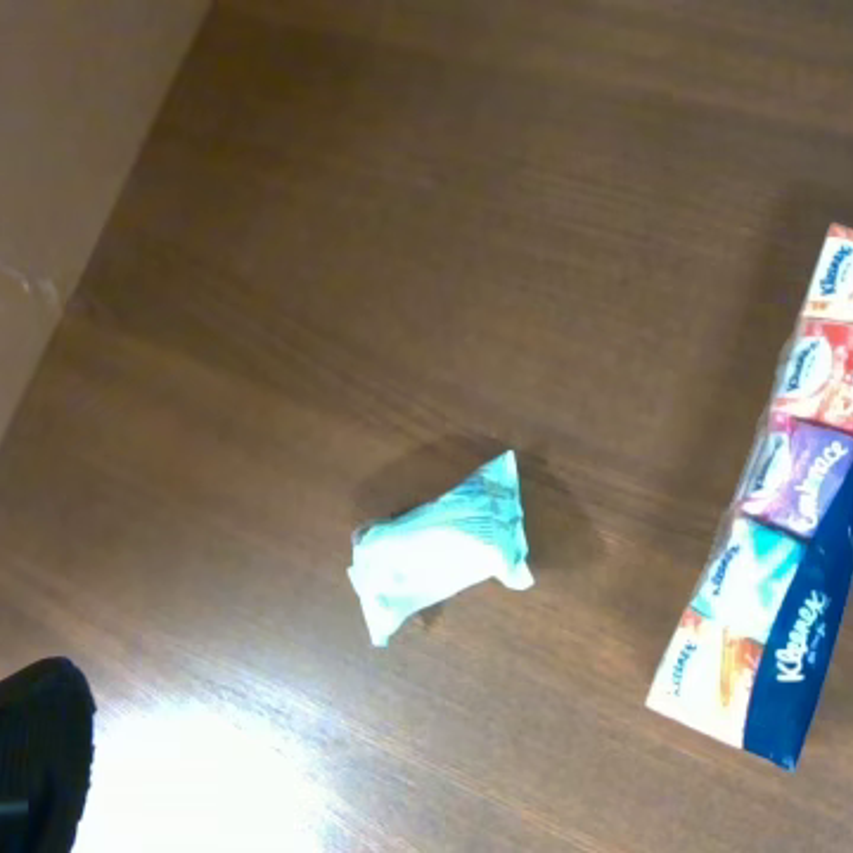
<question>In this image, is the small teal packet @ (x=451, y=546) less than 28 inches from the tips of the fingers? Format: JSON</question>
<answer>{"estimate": true}</answer>
